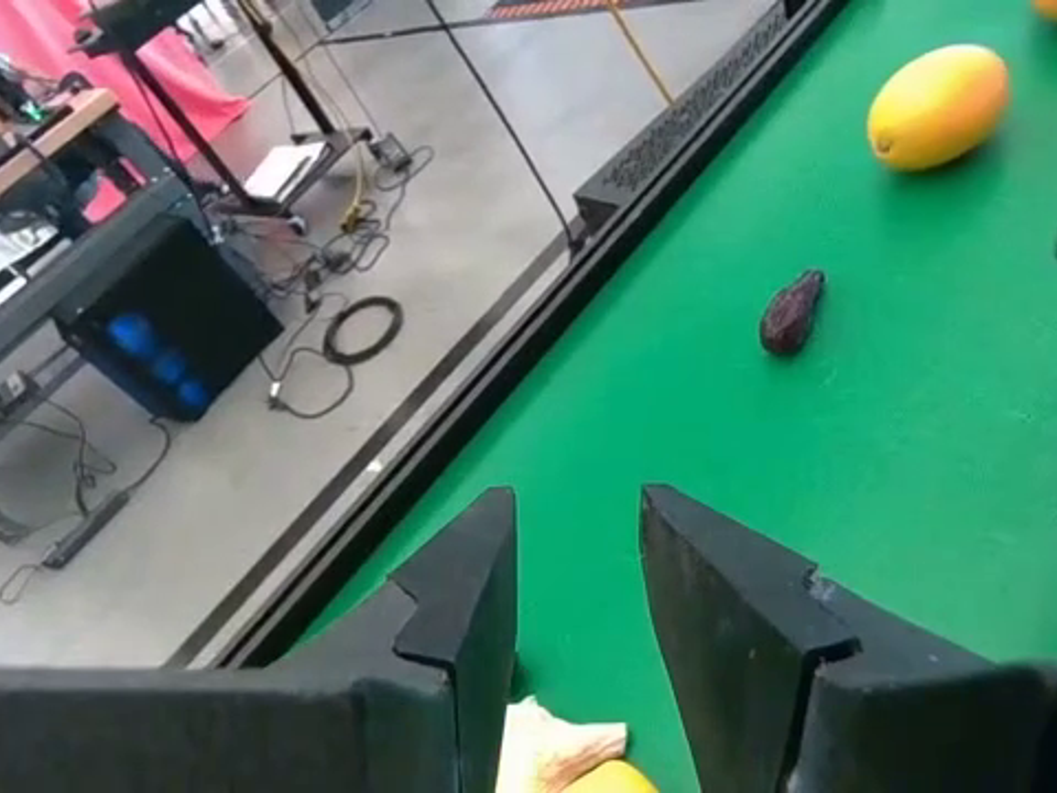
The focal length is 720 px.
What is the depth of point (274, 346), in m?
2.42
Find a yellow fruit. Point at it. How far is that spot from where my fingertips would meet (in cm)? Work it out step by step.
Where the fingertips would meet: at (574, 528), depth ≈ 11.0 cm
Yellow fruit: at (945, 98), depth ≈ 37.1 cm
Ahead = object depth − fingertip depth = 37.1 − 11.0 = 26.1 cm
Right of the fingertips ≈ 22.0 cm
Down from the fingertips ≈ -18.0 cm
Distance = √(ahead² + right² + down²) = √(26.1² + 22.0² + (-18.0)²) = 38.6 cm
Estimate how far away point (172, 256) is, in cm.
216.9
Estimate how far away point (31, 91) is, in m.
2.28
